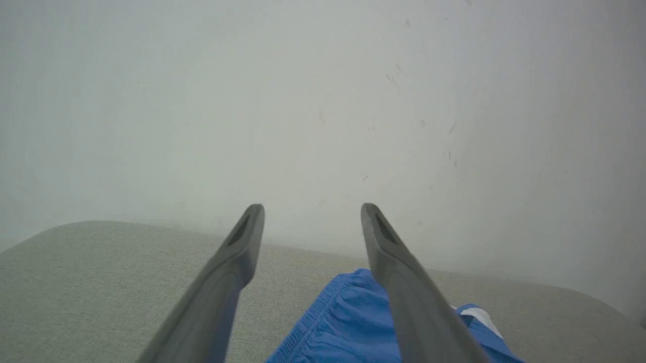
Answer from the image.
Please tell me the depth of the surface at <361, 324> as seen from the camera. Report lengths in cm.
I'd estimate 25.3 cm.

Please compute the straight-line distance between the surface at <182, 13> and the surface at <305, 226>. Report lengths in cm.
Close to 47.3 cm.

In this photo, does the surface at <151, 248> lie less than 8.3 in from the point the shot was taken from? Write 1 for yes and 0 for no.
0

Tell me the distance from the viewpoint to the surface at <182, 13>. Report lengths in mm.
Looks like 427 mm.

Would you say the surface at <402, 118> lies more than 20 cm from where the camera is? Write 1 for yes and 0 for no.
1

